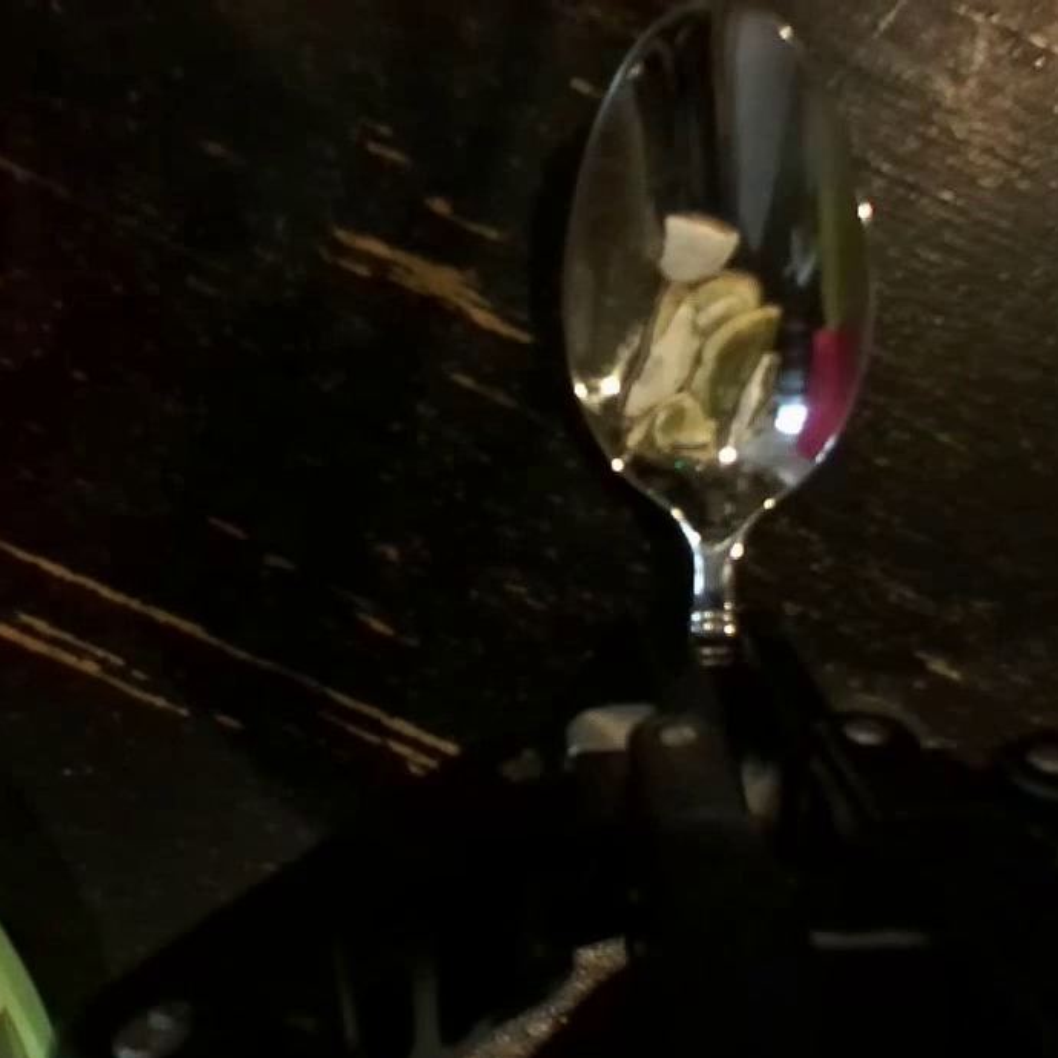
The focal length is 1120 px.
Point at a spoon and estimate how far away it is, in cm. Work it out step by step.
Location: (718, 266)
Opposite edges: (565, 334), (870, 334)
Apparent span = 870 - 565 = 305 px
True span ~ 4.2 cm
Depth = focal length * true span / apparent span = 1120 * 4.2 / 305 = 15.4 cm
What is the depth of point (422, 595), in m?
0.17
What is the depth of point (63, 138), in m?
0.17
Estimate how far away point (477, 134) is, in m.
0.17
